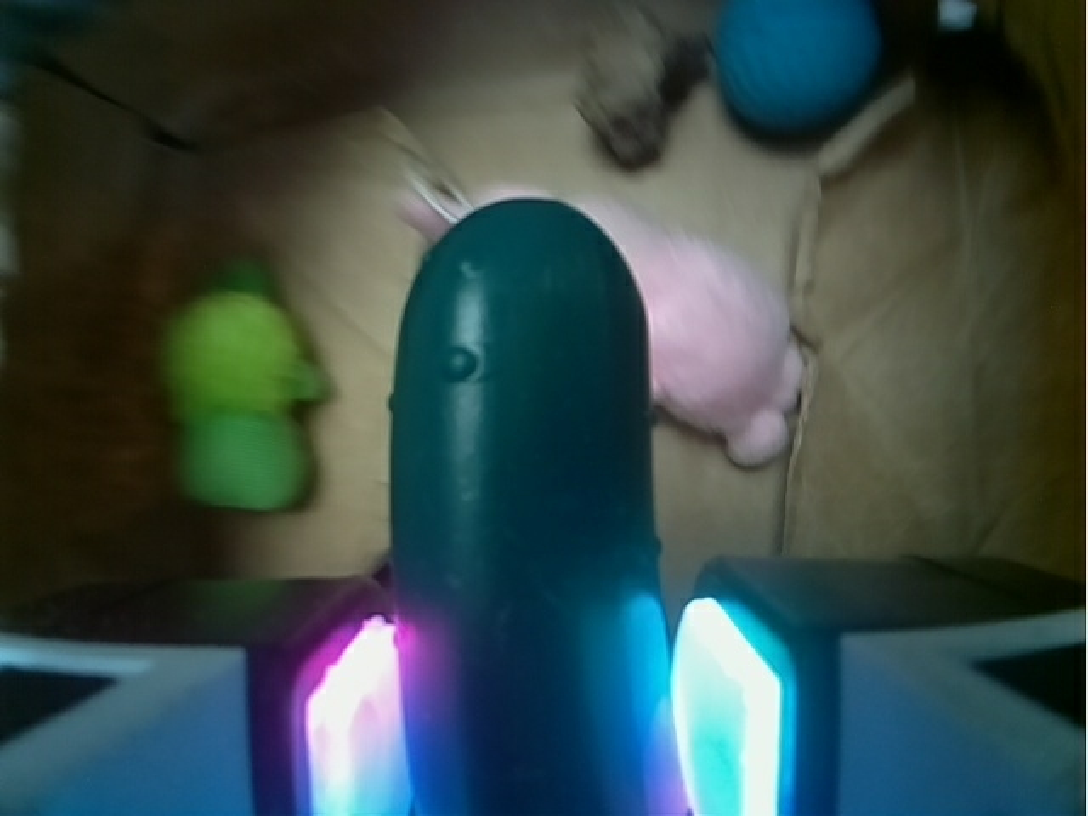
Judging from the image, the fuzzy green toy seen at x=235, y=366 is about 7.7cm long.
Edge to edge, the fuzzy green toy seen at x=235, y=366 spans 4.3cm.
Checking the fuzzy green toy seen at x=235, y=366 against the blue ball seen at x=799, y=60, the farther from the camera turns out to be the fuzzy green toy.
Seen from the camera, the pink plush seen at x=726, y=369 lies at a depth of 12.6cm.
